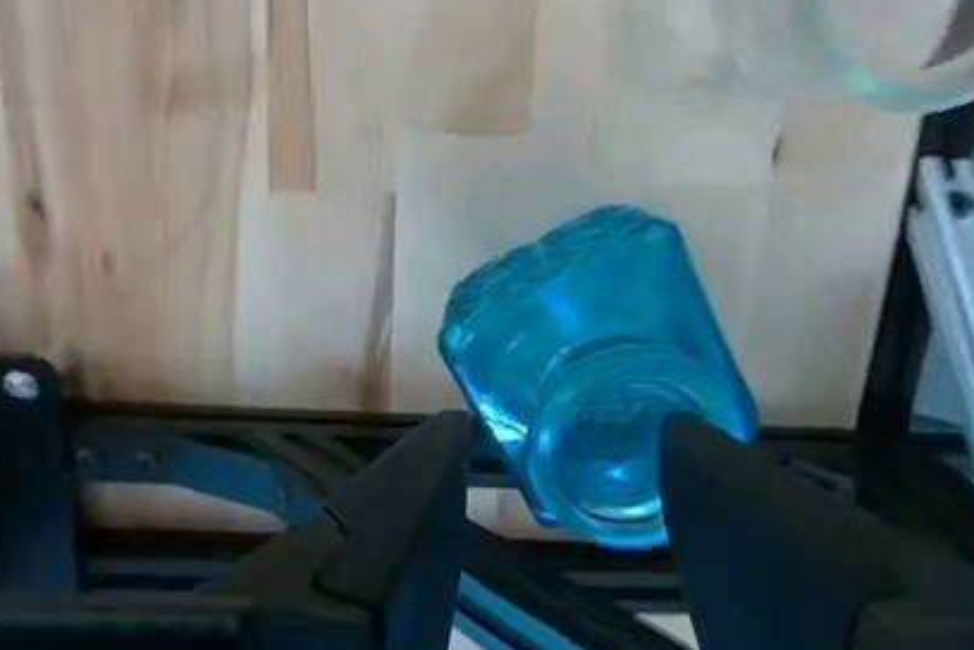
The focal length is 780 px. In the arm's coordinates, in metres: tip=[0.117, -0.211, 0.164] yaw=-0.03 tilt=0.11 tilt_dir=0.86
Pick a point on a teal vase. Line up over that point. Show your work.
Teal vase: pixel (586, 383)
Spot straight below the gripper: (528, 316)
Error right in the picture ≈ 0.010 m
Error up in the picture ≈ -0.010 m
Picture right, in the arm's axes = (cos(yaw), sin(yaw)) = (cos(-0.03), sin(-0.03)) = (1.000, -0.030)
Picture up, in the arm's axes = (-sin(yaw), cos(yaw)) = (0.030, 1.000)
Move = error right × picture right + error up × picture up = 0.010 × (1.000, -0.030) + (-0.010) × (0.030, 1.000) = (0.010, -0.010) m
Goal = tip + move = (0.117, -0.211) + (0.010, -0.010) = (0.127, -0.221) m
Distance to move = √(0.010² + (-0.010)²) = 0.014 m
Lined up before moving (within 0.02 m)? 0.014 < 0.02, so yes
